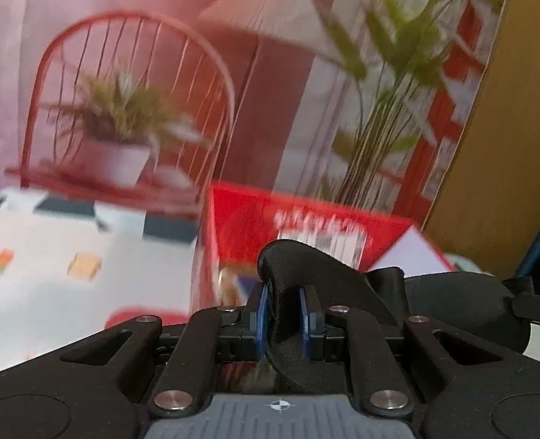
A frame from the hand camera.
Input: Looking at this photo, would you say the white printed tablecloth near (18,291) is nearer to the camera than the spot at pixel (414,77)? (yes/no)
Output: yes
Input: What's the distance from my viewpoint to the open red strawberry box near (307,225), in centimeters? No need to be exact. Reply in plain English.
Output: From the viewpoint of this photo, the open red strawberry box near (307,225) is 50 centimeters away.
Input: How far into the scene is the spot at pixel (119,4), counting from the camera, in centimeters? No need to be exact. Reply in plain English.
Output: The camera sees the spot at pixel (119,4) at a depth of 54 centimeters.
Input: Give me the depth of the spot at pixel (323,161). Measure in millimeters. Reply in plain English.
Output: The spot at pixel (323,161) lies at roughly 750 millimeters from the camera.
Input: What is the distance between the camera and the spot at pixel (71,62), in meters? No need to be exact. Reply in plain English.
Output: The estimated depth of the spot at pixel (71,62) from the camera is 0.57 meters.
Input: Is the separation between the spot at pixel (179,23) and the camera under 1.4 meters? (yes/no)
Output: yes
